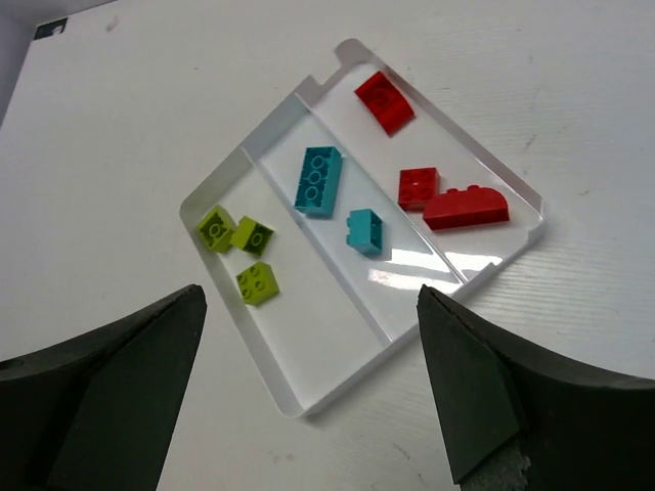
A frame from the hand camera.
Depth reading at the surface at <376, 236>?
[1] 68.8 centimetres
[2] 35.0 centimetres
Answer: [2]
Give the 3D distance separating the tray at <317, 343> and the surface at <560, 342>.
[1] 12.8 centimetres
[2] 19.5 centimetres
Answer: [2]
How far does the surface at <376, 236> sit from the surface at <105, 435>?
[1] 28.6 centimetres
[2] 13.5 centimetres
Answer: [1]
So how far away from us is the tray at <317, 343> in this picture?
[1] 23.6 centimetres
[2] 36.7 centimetres
Answer: [2]
What's the range from the camera to the surface at <492, 462>?
[1] 8.5 centimetres
[2] 5.1 centimetres
[3] 3.0 centimetres
[4] 14.1 centimetres
Answer: [1]
Nearer to camera: the surface at <253, 300>, or the surface at <105, 435>?
[1] the surface at <105, 435>
[2] the surface at <253, 300>
Answer: [1]
